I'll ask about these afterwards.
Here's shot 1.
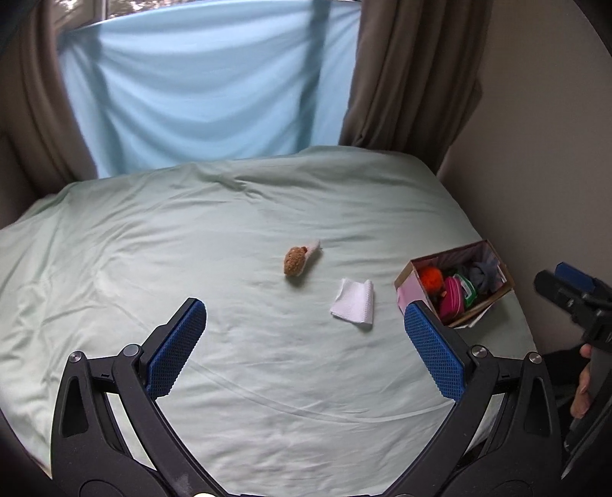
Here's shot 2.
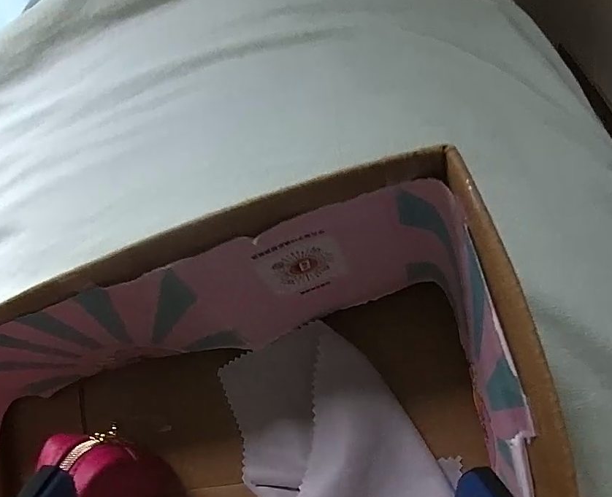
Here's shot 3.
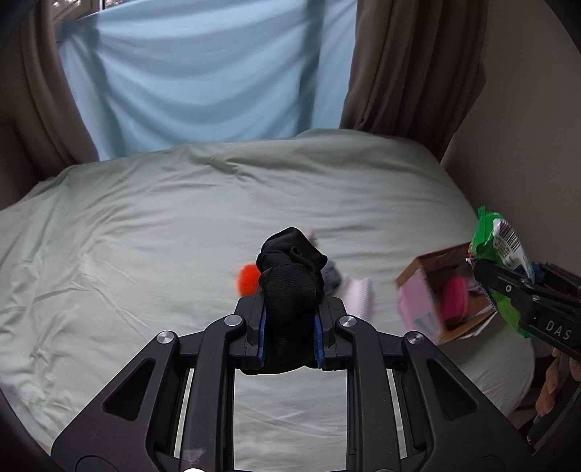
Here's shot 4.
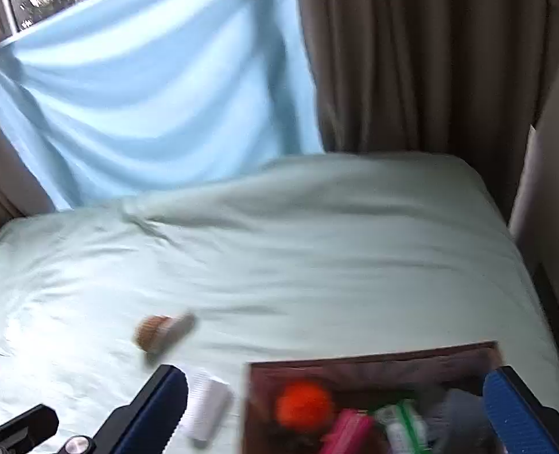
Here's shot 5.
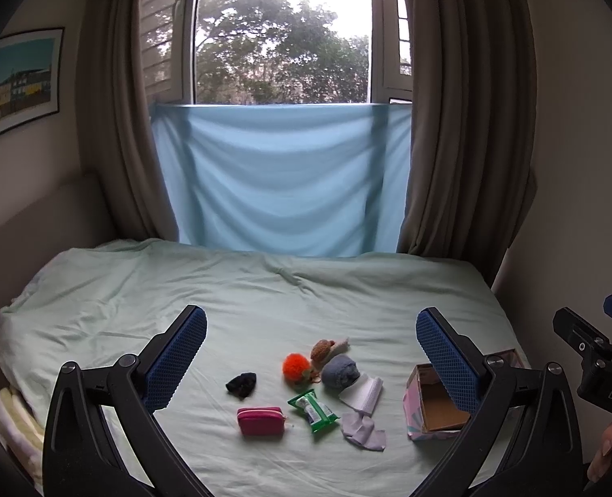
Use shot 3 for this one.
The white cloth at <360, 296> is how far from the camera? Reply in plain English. The camera is separated from the white cloth at <360, 296> by 39.1 cm.
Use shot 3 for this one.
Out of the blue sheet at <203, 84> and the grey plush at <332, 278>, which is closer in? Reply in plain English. Of the blue sheet at <203, 84> and the grey plush at <332, 278>, the one in front from the camera's view is the grey plush.
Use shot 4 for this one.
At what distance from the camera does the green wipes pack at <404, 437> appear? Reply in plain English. The green wipes pack at <404, 437> appears at a camera distance of 33.9 cm.
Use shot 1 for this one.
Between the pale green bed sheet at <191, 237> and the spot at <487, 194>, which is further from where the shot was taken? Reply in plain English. Of the pair the spot at <487, 194> and the pale green bed sheet at <191, 237>, the one farther out is the spot at <487, 194>.
